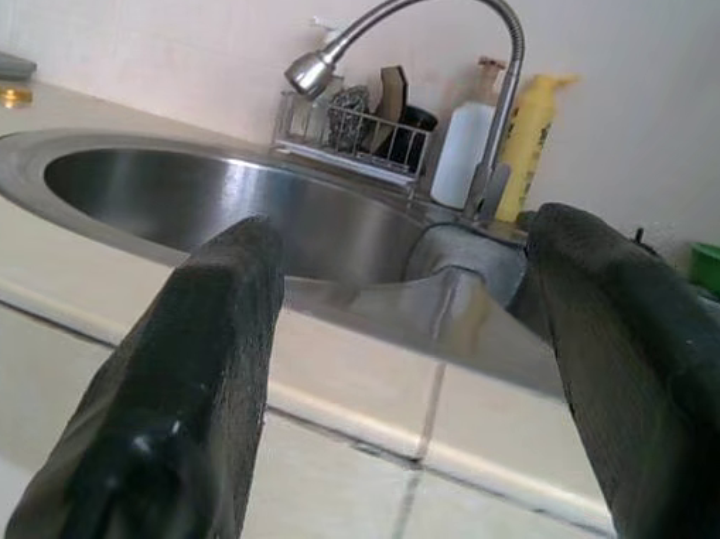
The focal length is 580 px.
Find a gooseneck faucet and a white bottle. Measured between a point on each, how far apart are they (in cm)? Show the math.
Gooseneck faucet: at (309, 75), depth ≈ 55.4 cm
White bottle: at (468, 128), depth ≈ 70.4 cm
Offset in the image plane ≈ 18.7 cm
Depth offset = 70.4 - 55.4 = 15.0 cm
Distance = √(offset in the image plane² + depth offset²) = √(18.7² + 15.0²) = 24.0 cm
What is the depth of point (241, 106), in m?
0.846
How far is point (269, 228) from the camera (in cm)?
10.0
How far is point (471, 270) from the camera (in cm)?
49.5
